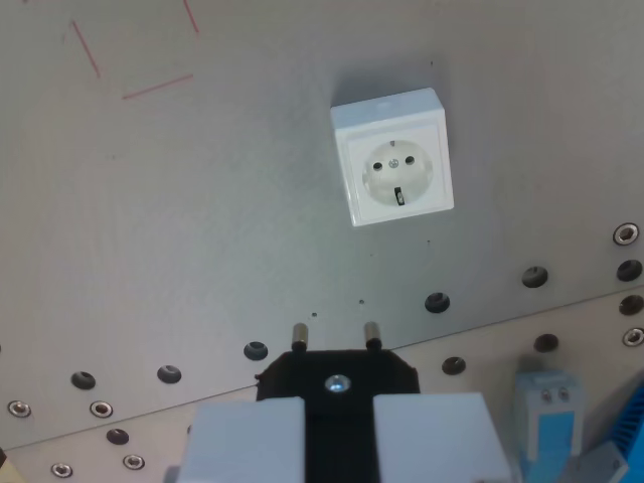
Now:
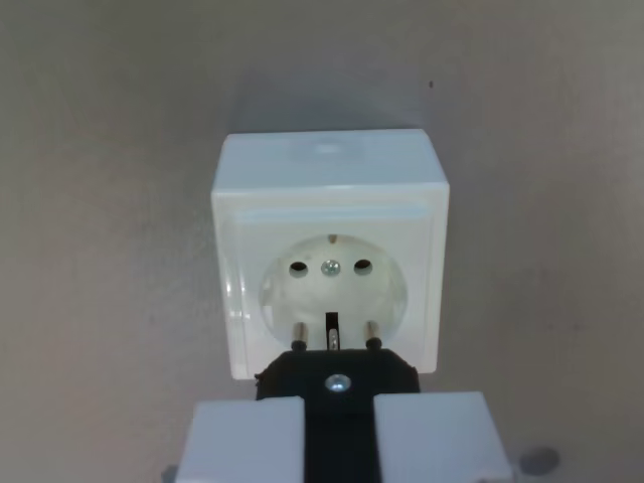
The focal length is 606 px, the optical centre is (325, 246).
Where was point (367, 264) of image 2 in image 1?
[412, 158]
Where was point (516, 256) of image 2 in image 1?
[495, 149]
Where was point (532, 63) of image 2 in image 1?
[483, 43]
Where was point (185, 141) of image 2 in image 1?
[309, 114]
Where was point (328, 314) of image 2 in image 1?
[395, 188]
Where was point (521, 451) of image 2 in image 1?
[520, 274]
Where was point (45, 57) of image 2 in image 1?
[238, 83]
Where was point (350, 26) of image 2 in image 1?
[386, 41]
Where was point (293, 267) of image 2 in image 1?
[374, 166]
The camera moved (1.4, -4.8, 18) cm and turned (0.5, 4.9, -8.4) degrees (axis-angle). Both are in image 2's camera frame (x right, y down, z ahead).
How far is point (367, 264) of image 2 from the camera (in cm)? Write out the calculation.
Same point in image 1: (412, 158)
Lens distortion: small
Without the rotation = (412, 158) rotated by (-0.5, -4.9, 8.4) degrees = (371, 174)
Shift in y = 174 - 264 = -90 px
Pixels from centre = 174 - 246 = -72 px
Depth = (focal length × move down - pixels from centre × move ahead) / shift = (606 × (-4.8) - (-72) × 18) / (-90) = (-2908.8 - (-1296)) / (-90) = -1612.8 / (-90) = 17.9 cm
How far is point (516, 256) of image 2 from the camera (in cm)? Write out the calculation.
Same point in image 1: (495, 149)
Lens distortion: small
Without the rotation = (495, 149) rotated by (-0.5, -4.9, 8.4) degrees = (452, 178)
Shift in y = 178 - 256 = -78 px
Pixels from centre = 178 - 246 = -68 px
Depth = (focal length × move down - pixels from centre × move ahead) / shift = (606 × (-4.8) - (-68) × 18) / (-78) = (-2908.8 - (-1224)) / (-78) = -1684.8 / (-78) = 21.6 cm
